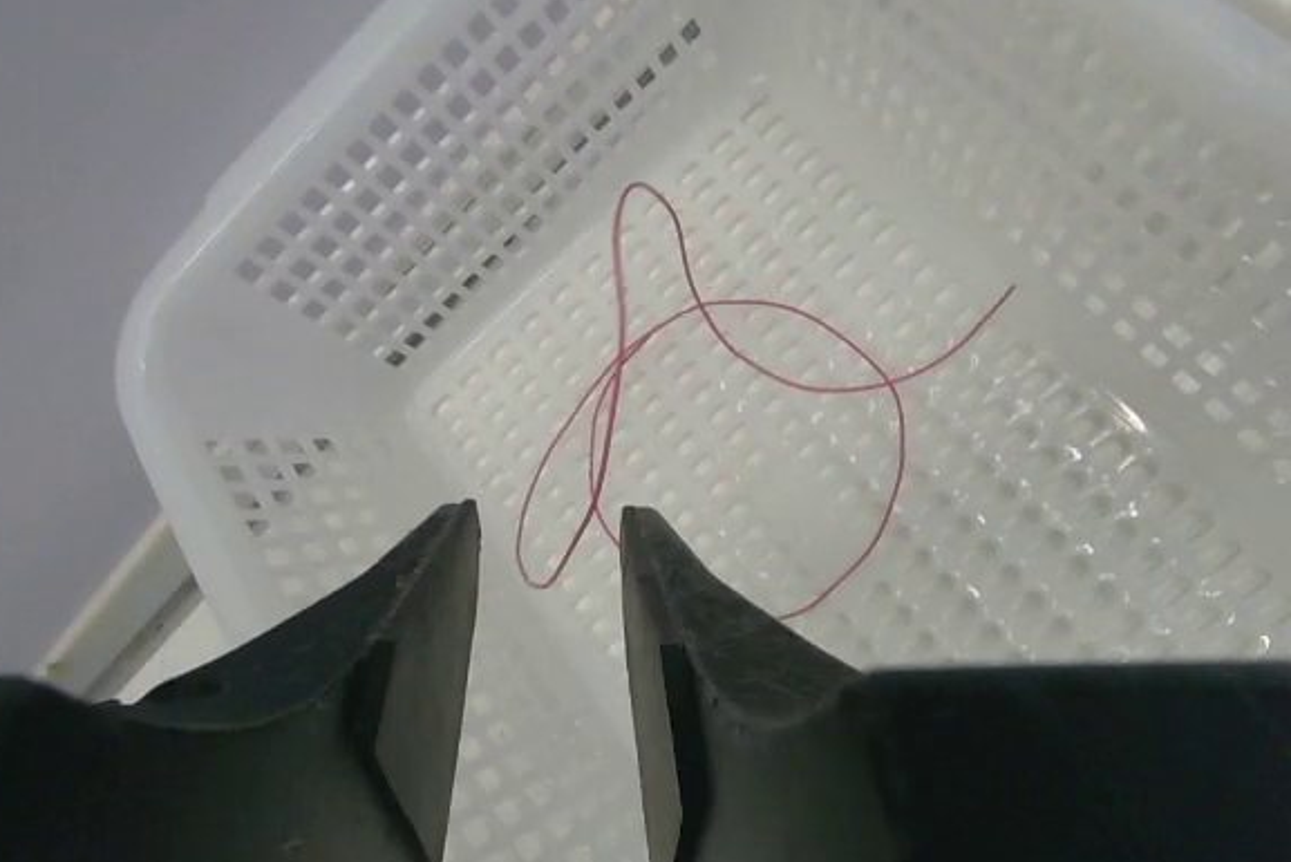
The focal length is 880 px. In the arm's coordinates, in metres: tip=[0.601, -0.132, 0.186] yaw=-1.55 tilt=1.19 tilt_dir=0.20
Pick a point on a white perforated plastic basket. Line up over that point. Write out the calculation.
White perforated plastic basket: pixel (911, 92)
Spot straight below the gripper: (752, 583)
Error right in the picture ≈ 0.065 m
Error up in the picture ≈ 0.133 m
Picture right, in the arm's axes = (cos(yaw), sin(yaw)) = (cos(-1.55), sin(-1.55)) = (0.021, -1.000)
Picture up, in the arm's axes = (-sin(yaw), cos(yaw)) = (1.000, 0.021)
Move = error right · picture right + error up · picture up = 0.065 · (0.021, -1.000) + 0.133 · (1.000, 0.021) = (0.134, -0.062) m
Target = tip + move = (0.601, -0.132) + (0.134, -0.062) = (0.735, -0.194) m
Length of the move = √(0.134² + (-0.062)²) = 0.148 m
Lined up before moving (within 0.02 m)? 0.148 ≥ 0.02, so no
